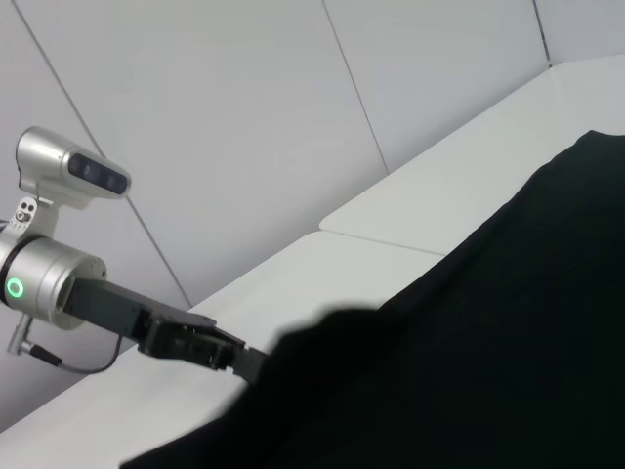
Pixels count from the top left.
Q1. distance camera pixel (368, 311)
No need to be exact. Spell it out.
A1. Five hundred eighty-one millimetres

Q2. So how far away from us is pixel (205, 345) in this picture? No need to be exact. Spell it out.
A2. Five hundred one millimetres

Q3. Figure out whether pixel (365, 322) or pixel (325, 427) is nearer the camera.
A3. Pixel (325, 427)

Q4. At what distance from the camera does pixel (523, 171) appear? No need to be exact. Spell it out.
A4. Seven hundred thirty-eight millimetres

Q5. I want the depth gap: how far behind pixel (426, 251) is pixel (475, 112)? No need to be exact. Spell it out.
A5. Three hundred seventy millimetres

